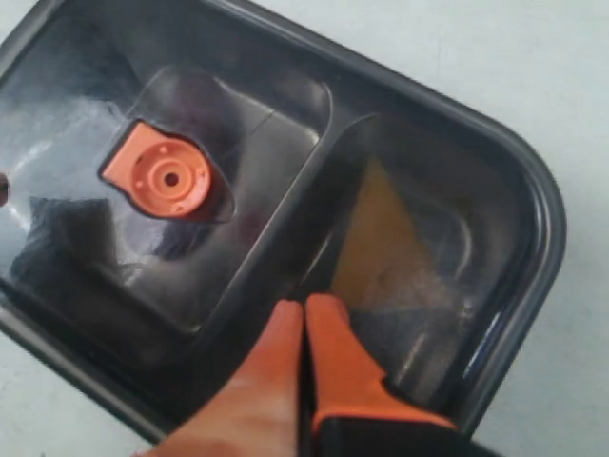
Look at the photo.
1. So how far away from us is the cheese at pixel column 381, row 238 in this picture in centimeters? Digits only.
19.5
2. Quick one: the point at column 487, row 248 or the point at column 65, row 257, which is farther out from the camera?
point at column 65, row 257
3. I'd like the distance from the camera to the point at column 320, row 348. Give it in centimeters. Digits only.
9.1
